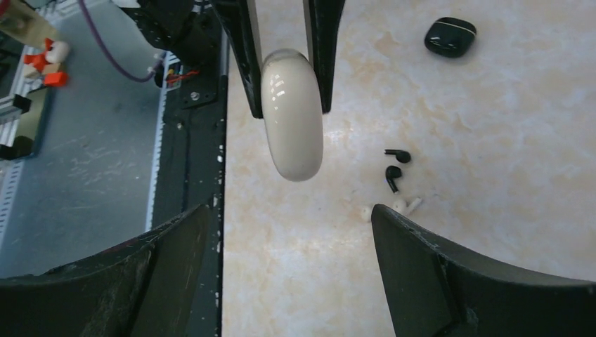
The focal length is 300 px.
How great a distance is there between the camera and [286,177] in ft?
0.413

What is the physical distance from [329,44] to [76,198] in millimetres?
575

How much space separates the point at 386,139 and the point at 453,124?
74 millimetres

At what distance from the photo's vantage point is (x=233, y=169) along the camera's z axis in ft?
1.410

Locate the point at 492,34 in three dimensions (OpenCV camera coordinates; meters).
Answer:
(0.230, -0.162, 0.357)

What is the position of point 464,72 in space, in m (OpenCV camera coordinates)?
(0.196, -0.115, 0.355)

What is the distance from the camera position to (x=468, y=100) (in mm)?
344

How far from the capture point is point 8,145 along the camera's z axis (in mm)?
649

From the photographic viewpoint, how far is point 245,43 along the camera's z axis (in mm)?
110

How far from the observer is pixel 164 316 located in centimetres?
9.8

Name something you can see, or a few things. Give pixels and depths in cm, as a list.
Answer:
- black charging case (450, 36): 35.1 cm

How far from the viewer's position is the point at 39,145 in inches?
23.98

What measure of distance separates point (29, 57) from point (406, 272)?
92.3 centimetres

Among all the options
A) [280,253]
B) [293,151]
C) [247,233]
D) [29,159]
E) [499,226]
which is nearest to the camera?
[293,151]

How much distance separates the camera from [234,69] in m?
0.488

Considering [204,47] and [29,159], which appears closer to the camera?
[204,47]

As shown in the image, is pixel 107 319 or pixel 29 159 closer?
pixel 107 319

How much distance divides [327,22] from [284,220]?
0.973 feet
